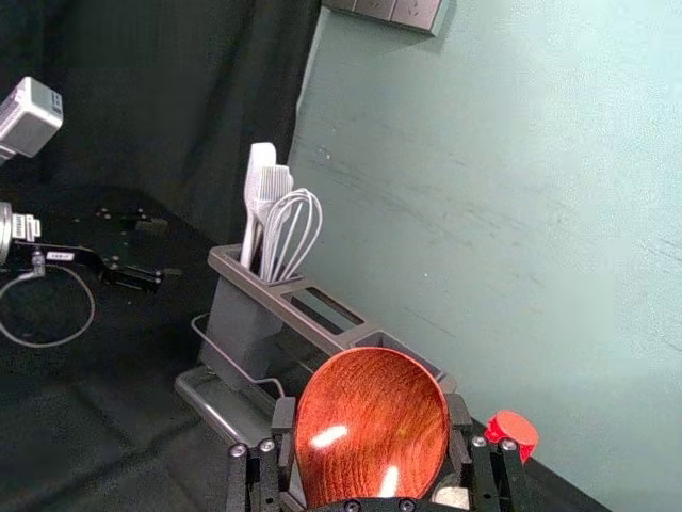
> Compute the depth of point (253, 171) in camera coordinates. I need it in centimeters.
The camera is separated from point (253, 171) by 37.9 cm.
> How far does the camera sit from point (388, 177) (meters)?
Point (388, 177) lies at roughly 0.893 m from the camera.
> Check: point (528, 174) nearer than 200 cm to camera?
yes
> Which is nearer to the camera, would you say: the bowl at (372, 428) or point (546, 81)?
When the bowl at (372, 428) and point (546, 81) are compared by distance to the camera, the closer is the bowl at (372, 428).
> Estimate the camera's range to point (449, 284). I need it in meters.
The depth of point (449, 284) is 0.856 m.
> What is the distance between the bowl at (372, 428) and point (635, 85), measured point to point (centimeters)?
Between the bowl at (372, 428) and point (635, 85), the distance is 72.6 cm.
